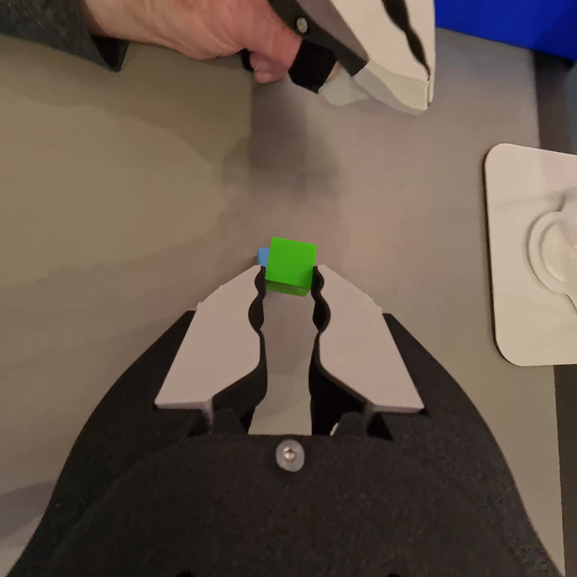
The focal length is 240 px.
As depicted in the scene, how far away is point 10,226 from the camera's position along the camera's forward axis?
0.168m

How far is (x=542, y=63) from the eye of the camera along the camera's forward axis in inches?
10.95

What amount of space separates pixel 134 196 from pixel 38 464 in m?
0.194

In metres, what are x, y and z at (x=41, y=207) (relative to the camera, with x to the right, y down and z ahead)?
(-0.177, -0.058, 0.173)

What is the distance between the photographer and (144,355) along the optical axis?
0.245ft

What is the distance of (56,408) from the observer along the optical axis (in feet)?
0.539

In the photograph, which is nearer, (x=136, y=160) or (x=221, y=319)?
(x=221, y=319)

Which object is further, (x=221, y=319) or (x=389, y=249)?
(x=389, y=249)

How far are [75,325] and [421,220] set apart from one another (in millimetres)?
299

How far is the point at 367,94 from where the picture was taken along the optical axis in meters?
0.156

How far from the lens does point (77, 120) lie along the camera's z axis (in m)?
0.182

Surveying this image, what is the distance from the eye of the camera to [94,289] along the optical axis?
17.5 centimetres

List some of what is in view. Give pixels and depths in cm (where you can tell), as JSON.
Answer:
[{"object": "light blue foam cube", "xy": [262, 256]}, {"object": "bright green foam cube", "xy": [290, 265], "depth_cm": 13.0}]

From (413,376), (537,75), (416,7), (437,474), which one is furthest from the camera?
(537,75)

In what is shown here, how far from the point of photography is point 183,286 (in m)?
0.187

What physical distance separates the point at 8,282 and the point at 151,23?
196 millimetres

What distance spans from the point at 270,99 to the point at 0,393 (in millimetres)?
298

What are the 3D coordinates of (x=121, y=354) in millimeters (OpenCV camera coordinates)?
(-120, 47, 175)
